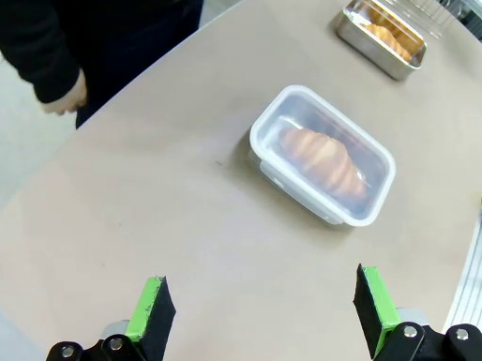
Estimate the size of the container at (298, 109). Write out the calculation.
Real size ~ 19.1 cm
Edge pixels: (263, 113), (381, 205)
Size in the image = sqrt((381 - 263)**2 + (205 - 113)**2) = 150 px
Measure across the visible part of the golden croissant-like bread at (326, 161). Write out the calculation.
Real size ~ 13.8 cm
Edge pixels: (282, 131), (364, 188)
Size in the image = sqrt((364 - 282)**2 + (188 - 131)**2) = 100 px
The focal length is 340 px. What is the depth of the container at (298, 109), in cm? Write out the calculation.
Depth = focal length * real size / size in the image = 340 * 19.1 / 150 = 43.3 cm
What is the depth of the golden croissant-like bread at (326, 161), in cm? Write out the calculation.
Depth = focal length * real size / size in the image = 340 * 13.8 / 100 = 46.9 cm
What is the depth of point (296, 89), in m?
0.439
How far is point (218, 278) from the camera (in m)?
0.385
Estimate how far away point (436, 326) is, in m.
0.443
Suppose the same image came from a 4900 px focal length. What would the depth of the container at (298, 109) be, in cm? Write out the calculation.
Depth = focal length * real size / size in the image = 4900 * 19.1 / 150 = 623.9 cm
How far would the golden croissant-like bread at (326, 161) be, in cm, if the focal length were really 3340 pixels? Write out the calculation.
Depth = focal length * real size / size in the image = 3340 * 13.8 / 100 = 460.9 cm
